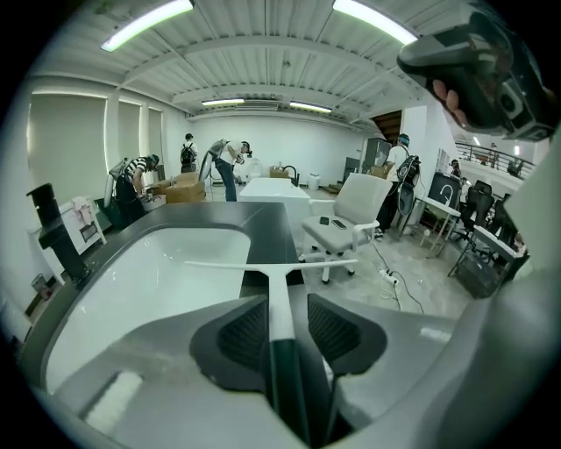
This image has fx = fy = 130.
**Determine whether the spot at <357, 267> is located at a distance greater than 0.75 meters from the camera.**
yes

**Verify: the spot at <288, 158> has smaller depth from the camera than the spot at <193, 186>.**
no

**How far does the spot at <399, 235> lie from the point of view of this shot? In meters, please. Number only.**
1.94

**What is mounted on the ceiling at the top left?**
It is a long, bright light fixture.

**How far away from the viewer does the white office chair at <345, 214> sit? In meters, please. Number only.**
1.19

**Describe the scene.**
This is a wide fisheye view of a bright indoor workspace with white walls and a ribbed ceiling. Several people are standing or bending at work around the room, among desks, chairs and cardboard boxes. A white basin set in a dark surround and part of a gripper fill the foreground.

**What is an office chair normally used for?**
Sitting at a desk.

